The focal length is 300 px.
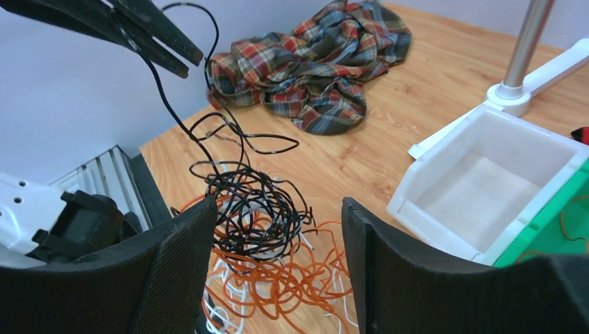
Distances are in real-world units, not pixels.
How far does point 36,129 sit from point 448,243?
68.3cm

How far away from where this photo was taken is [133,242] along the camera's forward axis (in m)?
0.090

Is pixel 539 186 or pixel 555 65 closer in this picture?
pixel 539 186

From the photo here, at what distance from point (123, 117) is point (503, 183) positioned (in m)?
0.673

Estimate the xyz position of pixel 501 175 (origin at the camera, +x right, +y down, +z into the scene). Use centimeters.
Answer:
(27.9, 1.4, 39.4)

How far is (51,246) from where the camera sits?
29.6cm

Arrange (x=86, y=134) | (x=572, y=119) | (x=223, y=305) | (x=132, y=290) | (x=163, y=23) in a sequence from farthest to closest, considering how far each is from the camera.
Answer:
(x=86, y=134) > (x=572, y=119) > (x=223, y=305) > (x=163, y=23) > (x=132, y=290)

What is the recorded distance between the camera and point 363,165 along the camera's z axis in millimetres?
460

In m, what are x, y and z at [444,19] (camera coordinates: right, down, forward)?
(0.340, -0.325, 0.659)

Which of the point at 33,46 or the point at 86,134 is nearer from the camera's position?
the point at 33,46

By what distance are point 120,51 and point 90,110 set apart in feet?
0.424

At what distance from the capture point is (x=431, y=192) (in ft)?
1.316

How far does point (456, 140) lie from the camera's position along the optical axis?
365 millimetres

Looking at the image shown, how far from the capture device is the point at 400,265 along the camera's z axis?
0.232ft

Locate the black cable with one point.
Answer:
(253, 209)

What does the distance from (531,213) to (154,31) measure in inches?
13.40

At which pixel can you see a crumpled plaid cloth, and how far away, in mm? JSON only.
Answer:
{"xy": [312, 62], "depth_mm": 563}

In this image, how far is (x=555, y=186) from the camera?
0.292 metres

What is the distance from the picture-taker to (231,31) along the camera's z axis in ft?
2.086
